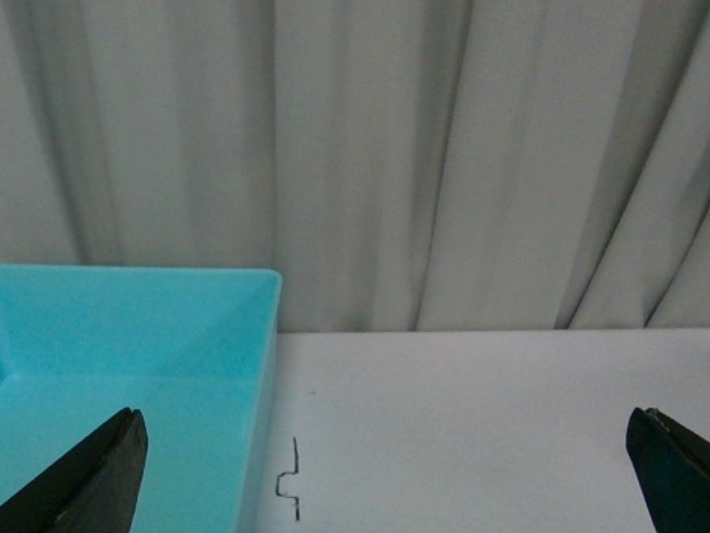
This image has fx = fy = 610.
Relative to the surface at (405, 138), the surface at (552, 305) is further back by 10.6cm.
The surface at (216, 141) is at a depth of 44.6cm.
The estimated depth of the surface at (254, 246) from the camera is 50.3cm.
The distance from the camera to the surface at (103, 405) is 45.3cm.
